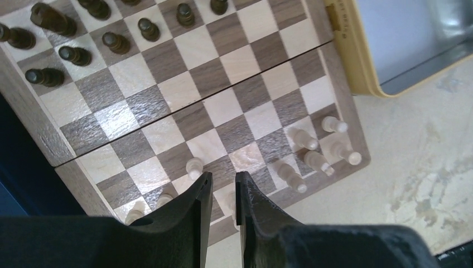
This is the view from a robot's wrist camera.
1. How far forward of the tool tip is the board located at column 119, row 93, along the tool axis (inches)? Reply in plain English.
The axial distance from the jaws to the board located at column 119, row 93 is 3.4 in.
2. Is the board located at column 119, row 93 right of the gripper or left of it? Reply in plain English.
Relative to my fingers, the board located at column 119, row 93 is on my left.
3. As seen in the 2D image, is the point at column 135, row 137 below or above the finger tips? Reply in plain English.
The point at column 135, row 137 appears above the finger tips in the 2D image.
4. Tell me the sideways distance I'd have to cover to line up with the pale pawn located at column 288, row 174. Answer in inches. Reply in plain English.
The left/right gap between the gripper fingers and the pale pawn located at column 288, row 174 measures 2.2 in right.
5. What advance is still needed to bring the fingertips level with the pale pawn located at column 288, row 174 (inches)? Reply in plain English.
Along the gripper's pointing direction, the pale pawn located at column 288, row 174 lies ahead of the fingertips by 2.0 in.
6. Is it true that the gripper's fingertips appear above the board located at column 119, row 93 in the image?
No.
